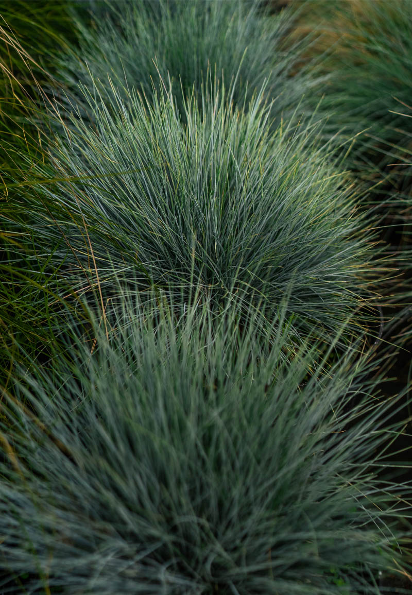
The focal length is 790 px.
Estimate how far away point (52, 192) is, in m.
0.819
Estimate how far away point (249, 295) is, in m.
0.786
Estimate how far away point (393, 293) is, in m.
1.030
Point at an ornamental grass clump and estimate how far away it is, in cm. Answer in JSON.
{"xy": [203, 208], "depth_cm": 79.7}
